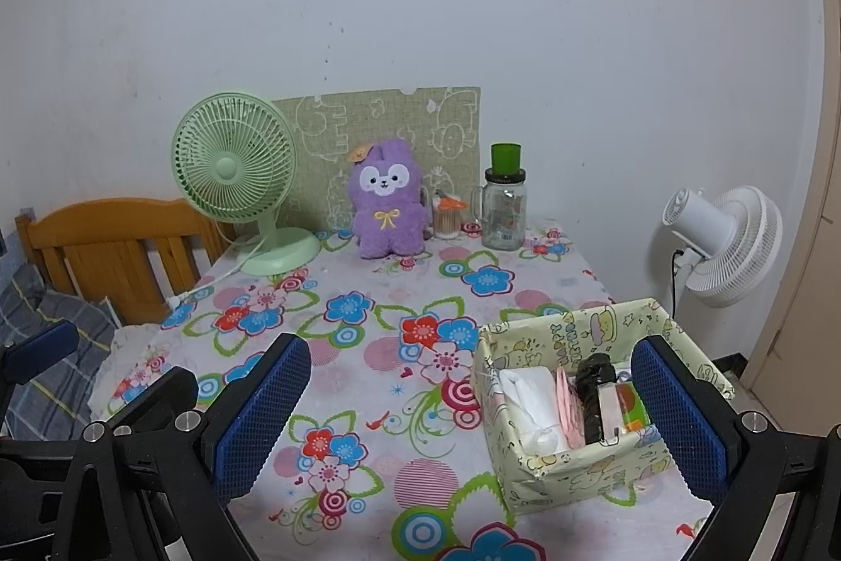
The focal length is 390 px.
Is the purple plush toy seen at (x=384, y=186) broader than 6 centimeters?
yes
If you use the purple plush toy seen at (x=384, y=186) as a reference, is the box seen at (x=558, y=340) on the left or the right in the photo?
right
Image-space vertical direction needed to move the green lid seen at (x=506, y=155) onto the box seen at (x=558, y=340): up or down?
down
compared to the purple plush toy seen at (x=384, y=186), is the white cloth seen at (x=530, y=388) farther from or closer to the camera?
closer
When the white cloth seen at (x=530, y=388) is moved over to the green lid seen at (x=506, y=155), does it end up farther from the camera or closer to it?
farther
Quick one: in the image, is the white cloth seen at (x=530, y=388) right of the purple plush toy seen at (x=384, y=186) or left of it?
right
